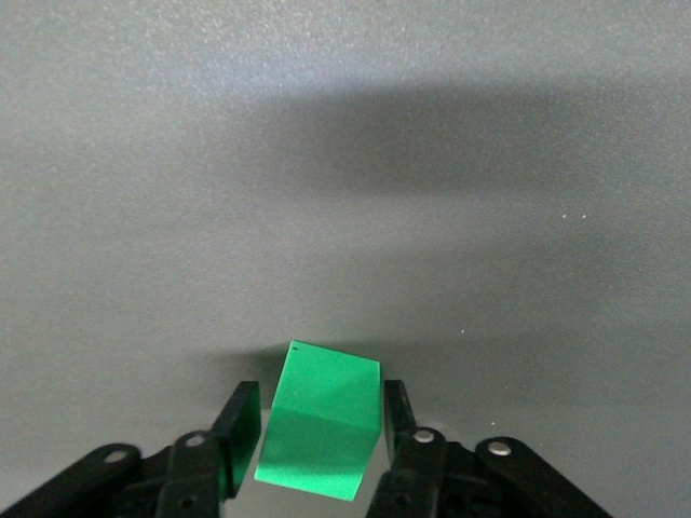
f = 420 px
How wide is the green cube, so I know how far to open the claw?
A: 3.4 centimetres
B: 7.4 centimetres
A
